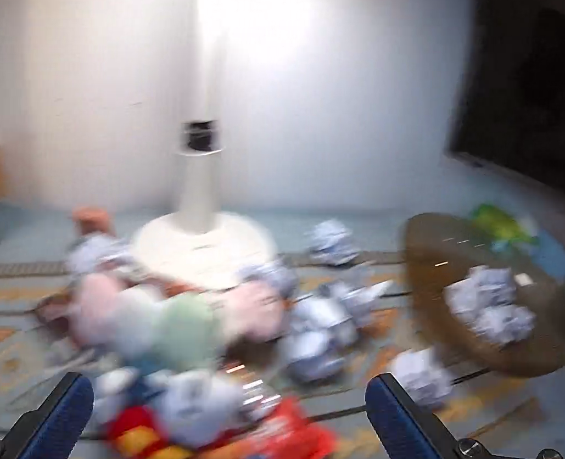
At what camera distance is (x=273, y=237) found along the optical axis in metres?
0.444

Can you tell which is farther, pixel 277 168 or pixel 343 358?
pixel 277 168

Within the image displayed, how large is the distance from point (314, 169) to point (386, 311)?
0.754 feet

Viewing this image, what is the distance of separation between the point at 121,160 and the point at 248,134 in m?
0.171

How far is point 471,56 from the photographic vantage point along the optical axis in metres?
0.347

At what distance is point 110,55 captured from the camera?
0.331m

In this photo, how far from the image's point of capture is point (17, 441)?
0.050 meters

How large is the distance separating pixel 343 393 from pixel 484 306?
0.193 metres

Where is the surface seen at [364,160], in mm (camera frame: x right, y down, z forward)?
(128, -107, 503)

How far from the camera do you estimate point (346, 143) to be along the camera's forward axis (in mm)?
481

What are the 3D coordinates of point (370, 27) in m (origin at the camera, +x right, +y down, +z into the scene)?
(0.131, -0.280, 0.395)

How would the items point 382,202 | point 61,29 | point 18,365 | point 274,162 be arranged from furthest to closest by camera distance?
point 382,202
point 274,162
point 61,29
point 18,365

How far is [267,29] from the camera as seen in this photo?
0.369 metres

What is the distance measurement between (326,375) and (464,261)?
30.3 centimetres

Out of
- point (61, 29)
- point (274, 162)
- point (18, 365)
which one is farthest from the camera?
point (274, 162)

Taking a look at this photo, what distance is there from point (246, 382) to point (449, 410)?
194mm

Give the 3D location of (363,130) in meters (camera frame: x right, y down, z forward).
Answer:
(0.122, -0.147, 0.477)

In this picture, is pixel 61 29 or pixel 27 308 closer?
pixel 27 308

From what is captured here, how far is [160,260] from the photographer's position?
0.336 m

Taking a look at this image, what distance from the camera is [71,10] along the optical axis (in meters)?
0.282

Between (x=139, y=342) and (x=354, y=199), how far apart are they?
41.6 cm

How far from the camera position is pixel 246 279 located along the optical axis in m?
0.289
